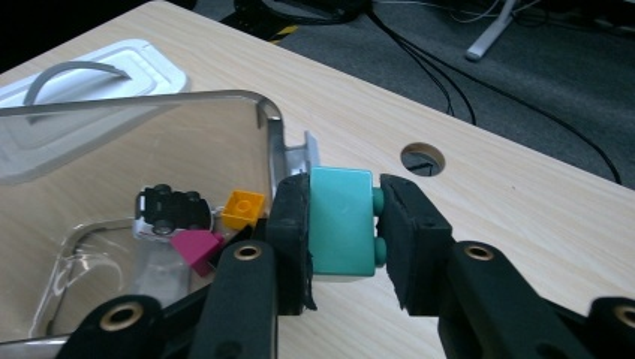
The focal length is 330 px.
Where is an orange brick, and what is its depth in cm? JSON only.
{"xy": [244, 207], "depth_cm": 30.3}
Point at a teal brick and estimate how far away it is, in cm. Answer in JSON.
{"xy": [342, 220], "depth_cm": 9.4}
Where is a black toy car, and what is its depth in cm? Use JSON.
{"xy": [169, 207], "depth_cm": 27.7}
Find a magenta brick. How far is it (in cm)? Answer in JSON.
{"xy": [199, 247], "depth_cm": 26.5}
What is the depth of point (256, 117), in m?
0.237
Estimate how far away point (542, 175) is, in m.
0.354
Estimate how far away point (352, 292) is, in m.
0.280
